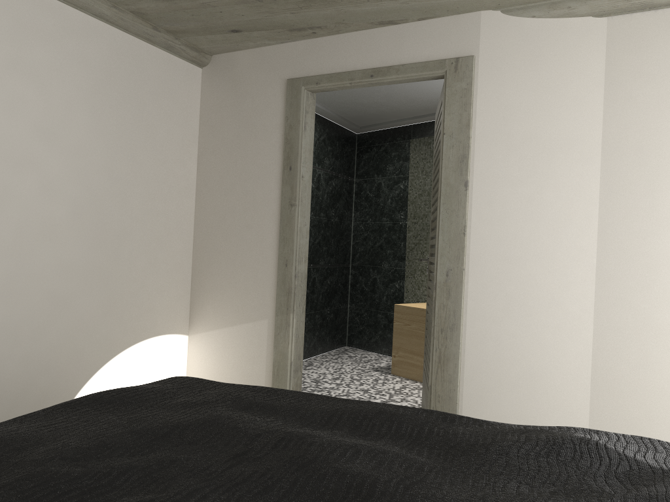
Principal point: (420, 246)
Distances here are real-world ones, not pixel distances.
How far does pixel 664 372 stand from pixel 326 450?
2312mm

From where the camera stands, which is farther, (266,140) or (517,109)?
(266,140)

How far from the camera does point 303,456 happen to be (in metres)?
1.33

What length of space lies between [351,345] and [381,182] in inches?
84.8

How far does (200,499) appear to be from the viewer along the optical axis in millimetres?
1104

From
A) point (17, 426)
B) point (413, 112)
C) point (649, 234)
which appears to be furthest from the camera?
point (413, 112)

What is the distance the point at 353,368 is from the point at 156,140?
122 inches

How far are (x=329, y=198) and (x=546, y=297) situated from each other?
160 inches

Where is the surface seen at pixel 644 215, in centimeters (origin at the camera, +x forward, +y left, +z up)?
(316, -123, 17)

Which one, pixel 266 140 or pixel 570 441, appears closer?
pixel 570 441

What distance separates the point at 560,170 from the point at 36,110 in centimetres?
308

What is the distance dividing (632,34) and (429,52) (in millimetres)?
1223

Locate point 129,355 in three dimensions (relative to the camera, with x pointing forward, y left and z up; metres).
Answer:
(4.07, 2.07, -0.77)

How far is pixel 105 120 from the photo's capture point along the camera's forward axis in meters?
3.78

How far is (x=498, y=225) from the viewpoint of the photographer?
3449 mm

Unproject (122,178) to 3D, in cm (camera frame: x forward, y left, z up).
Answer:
(394, 206, 47)

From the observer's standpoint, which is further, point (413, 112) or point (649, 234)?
point (413, 112)

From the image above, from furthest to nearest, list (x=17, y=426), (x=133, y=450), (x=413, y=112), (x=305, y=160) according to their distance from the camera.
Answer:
1. (x=413, y=112)
2. (x=305, y=160)
3. (x=17, y=426)
4. (x=133, y=450)

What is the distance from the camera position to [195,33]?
414 cm

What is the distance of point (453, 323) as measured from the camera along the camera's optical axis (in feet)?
11.6

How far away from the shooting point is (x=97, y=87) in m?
3.71

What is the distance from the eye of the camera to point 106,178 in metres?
3.81

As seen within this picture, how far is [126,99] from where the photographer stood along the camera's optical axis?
12.9 ft
